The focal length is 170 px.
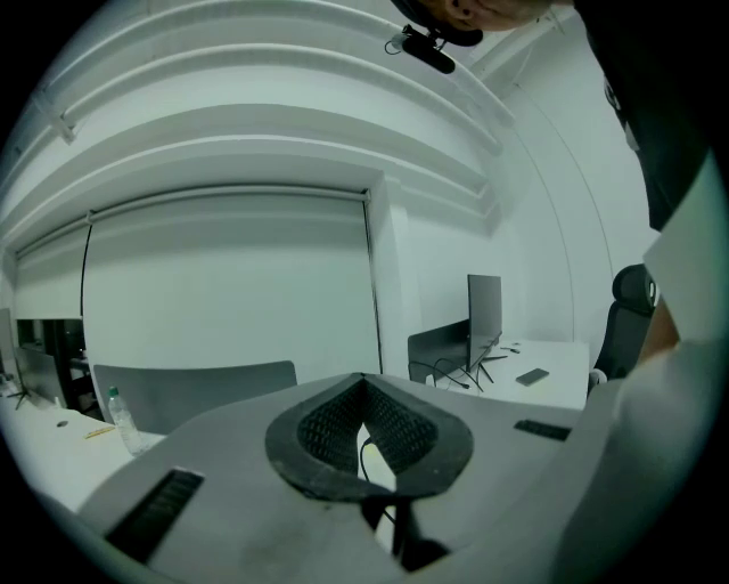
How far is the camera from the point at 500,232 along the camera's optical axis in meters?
1.13

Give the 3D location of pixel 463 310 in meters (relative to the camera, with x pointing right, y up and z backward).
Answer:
(0.622, -0.129, -0.981)

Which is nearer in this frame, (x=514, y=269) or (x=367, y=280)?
(x=367, y=280)

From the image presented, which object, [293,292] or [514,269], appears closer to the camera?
[293,292]

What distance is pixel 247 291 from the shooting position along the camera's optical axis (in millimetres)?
676

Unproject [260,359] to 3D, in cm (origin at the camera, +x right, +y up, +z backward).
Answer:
(-45.8, -31.1, -66.8)

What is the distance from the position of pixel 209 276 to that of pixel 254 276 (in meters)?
0.21

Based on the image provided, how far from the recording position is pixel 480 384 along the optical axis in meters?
0.63

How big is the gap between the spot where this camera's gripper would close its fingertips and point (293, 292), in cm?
72.9

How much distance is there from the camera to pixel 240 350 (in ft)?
2.10

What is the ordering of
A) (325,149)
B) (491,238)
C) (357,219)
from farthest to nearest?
(491,238)
(357,219)
(325,149)

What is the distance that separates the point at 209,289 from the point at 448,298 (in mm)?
1209

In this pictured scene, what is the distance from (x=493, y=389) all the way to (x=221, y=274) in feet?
4.20

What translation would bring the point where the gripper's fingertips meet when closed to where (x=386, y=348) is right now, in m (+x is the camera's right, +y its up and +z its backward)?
(0.111, -0.245, -0.736)

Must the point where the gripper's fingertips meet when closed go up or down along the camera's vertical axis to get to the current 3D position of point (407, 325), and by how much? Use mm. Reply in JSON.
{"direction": "down", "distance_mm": 102}

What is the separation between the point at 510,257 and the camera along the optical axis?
108.0 cm

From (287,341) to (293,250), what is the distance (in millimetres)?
426

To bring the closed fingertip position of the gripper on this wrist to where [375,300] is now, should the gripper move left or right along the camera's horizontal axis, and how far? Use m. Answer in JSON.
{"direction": "right", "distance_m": 0.057}

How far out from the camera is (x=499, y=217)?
1.12m

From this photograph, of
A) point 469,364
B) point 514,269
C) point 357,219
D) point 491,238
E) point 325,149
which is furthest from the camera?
point 491,238

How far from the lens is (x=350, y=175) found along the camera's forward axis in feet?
2.51

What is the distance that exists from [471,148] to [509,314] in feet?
4.81

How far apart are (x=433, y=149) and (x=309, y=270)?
1.01m

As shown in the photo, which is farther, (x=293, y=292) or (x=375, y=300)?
(x=375, y=300)

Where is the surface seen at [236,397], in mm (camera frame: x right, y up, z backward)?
(-371, -314, -386)

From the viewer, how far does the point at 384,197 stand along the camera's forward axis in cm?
79.9

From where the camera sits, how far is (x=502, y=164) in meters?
1.00
